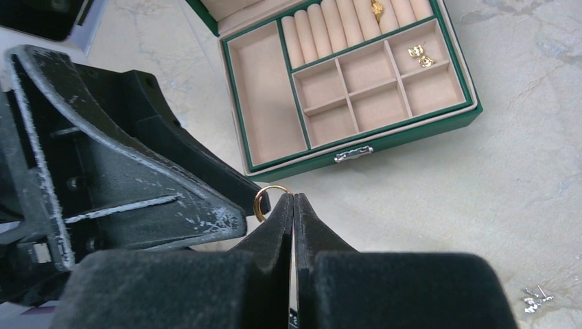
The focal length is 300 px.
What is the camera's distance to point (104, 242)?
0.477ft

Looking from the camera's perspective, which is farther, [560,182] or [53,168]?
[560,182]

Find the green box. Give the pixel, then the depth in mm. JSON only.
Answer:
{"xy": [419, 132], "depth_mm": 277}

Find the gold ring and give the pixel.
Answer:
[258,204]

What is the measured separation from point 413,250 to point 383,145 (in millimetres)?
114

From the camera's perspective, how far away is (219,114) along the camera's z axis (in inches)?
15.69

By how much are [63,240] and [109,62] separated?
0.445 m

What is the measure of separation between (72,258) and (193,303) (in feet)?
0.453

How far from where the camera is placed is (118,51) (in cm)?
47.0

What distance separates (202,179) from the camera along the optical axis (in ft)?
0.565

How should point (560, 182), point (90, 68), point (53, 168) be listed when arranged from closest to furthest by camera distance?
1. point (53, 168)
2. point (90, 68)
3. point (560, 182)

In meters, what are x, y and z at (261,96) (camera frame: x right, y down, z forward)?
(-0.040, -0.081, 0.333)

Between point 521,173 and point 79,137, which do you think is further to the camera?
point 521,173

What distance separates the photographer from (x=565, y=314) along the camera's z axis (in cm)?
26.5

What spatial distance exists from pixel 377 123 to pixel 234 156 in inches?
7.42

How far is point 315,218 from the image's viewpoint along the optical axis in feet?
0.352

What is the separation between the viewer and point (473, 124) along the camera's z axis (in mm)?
301

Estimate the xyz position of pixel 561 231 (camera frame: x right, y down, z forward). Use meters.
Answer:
(0.243, 0.057, 0.270)

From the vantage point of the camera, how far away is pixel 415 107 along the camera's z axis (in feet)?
0.905
